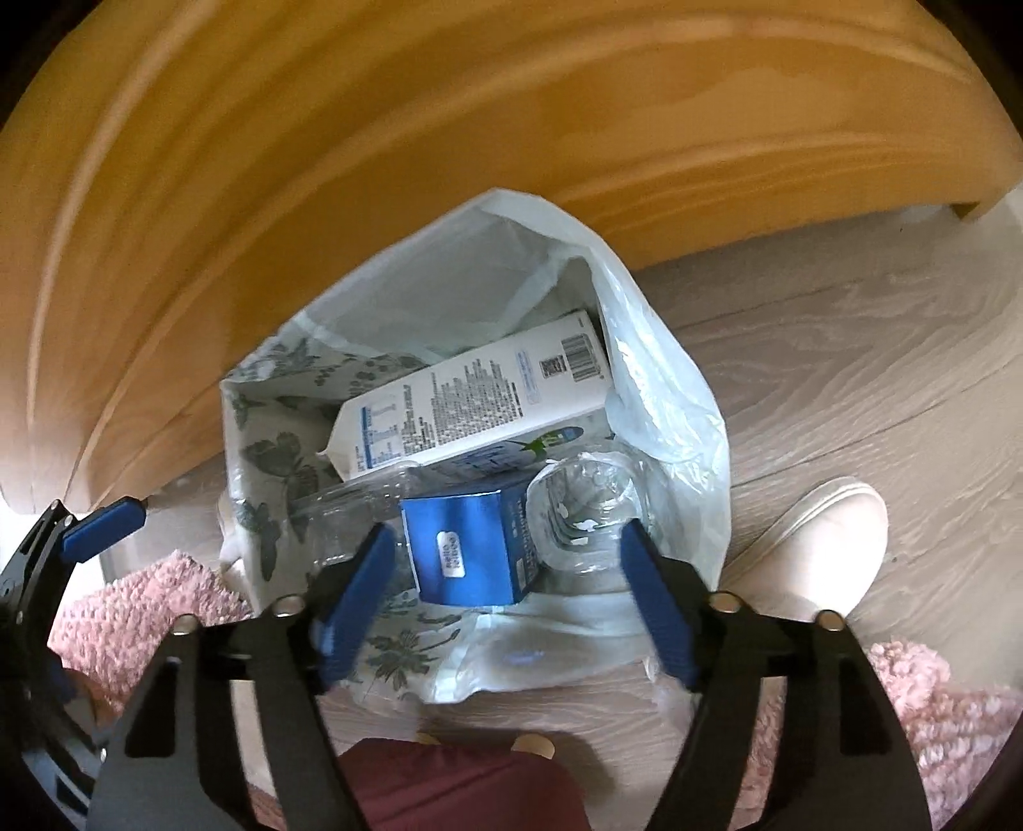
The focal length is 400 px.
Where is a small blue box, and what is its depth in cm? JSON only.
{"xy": [464, 547], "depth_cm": 19.0}
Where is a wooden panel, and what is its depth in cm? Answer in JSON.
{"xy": [448, 128], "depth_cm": 10.5}
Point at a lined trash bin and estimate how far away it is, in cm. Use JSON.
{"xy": [256, 448], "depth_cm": 23.0}
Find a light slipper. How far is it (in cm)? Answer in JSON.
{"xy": [819, 544], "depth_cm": 22.3}
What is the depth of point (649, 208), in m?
0.180
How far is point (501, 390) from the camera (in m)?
0.256
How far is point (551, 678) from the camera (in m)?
0.142
